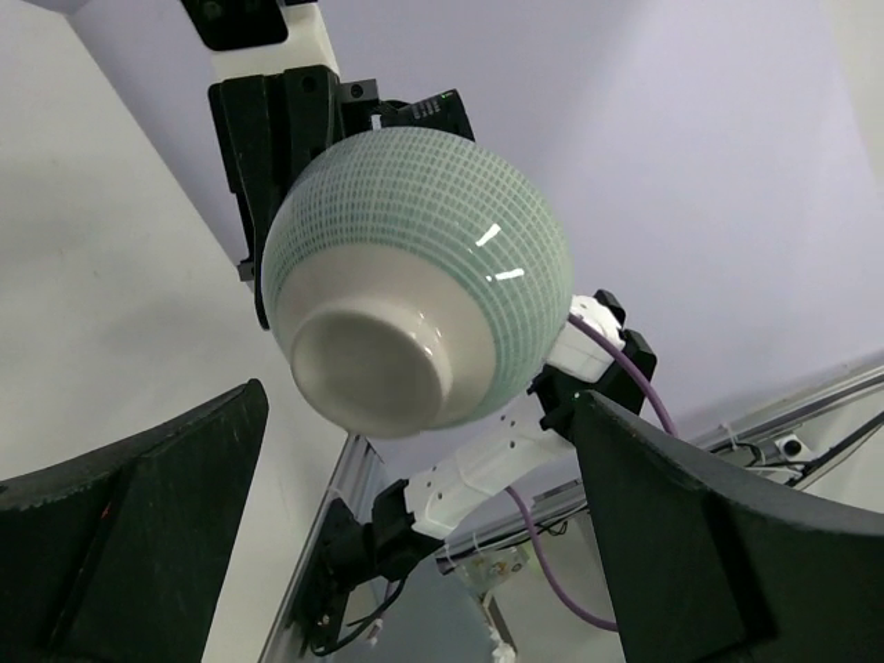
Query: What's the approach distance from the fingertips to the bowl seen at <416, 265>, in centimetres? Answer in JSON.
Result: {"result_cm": 2.8}
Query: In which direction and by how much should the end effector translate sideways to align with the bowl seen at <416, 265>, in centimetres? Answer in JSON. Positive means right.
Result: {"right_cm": -0.1}
